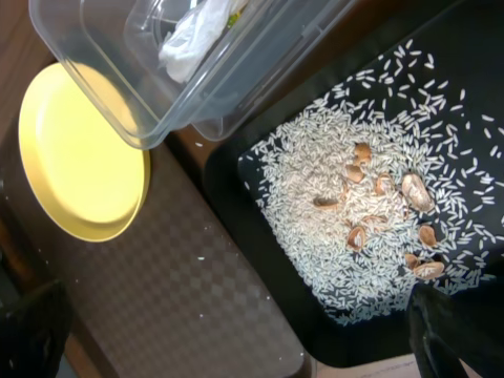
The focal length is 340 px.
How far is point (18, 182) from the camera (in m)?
0.441
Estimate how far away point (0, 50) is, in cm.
40.0
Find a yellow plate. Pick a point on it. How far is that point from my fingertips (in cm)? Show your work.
Where the fingertips would meet: at (233, 312), depth ≈ 9.5 cm
Yellow plate: at (86, 171), depth ≈ 37.3 cm
Forward = object depth − fingertip depth = 37.3 − 9.5 = 27.8 cm
Right of the fingertips ≈ -16.2 cm
Down from the fingertips ≈ -5.2 cm
Distance = √(forward² + right² + down²) = √(27.8² + (-16.2)² + (-5.2)²) = 32.6 cm
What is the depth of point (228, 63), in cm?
18.0
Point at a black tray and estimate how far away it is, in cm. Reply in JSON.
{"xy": [479, 30], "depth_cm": 19.5}
